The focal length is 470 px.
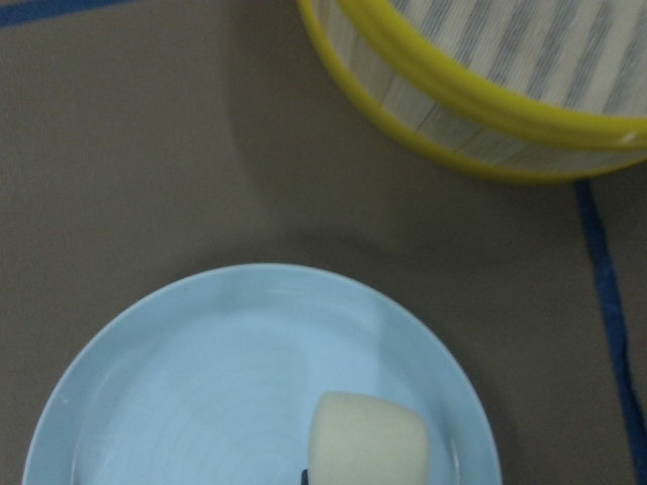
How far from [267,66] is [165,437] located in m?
0.168

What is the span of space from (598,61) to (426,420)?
0.539 feet

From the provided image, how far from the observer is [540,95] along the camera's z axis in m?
0.186

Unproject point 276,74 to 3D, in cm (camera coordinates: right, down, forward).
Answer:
(-2.1, -7.7, 21.2)

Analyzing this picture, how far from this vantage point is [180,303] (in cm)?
19.1

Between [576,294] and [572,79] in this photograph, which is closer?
[572,79]

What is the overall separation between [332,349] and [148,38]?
6.34 inches

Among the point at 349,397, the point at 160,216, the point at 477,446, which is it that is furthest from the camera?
the point at 160,216

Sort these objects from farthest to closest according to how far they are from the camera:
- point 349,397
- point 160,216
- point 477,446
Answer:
1. point 160,216
2. point 477,446
3. point 349,397

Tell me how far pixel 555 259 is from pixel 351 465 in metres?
0.139

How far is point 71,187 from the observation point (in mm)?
208

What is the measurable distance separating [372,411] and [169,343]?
0.334ft

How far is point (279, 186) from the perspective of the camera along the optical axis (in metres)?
0.209

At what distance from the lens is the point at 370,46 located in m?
0.159

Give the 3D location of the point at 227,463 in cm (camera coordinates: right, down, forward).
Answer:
(-4.0, 9.3, 19.8)

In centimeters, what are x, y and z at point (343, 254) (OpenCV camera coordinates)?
(0.9, 0.4, 20.8)

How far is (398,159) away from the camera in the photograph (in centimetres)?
21.0

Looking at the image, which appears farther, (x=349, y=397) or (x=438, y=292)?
(x=438, y=292)

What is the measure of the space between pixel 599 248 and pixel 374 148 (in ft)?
0.364

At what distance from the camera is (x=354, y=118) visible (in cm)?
21.1

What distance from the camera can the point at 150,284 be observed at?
0.206m

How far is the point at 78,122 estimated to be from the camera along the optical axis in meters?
0.209

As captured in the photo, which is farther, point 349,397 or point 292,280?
point 292,280
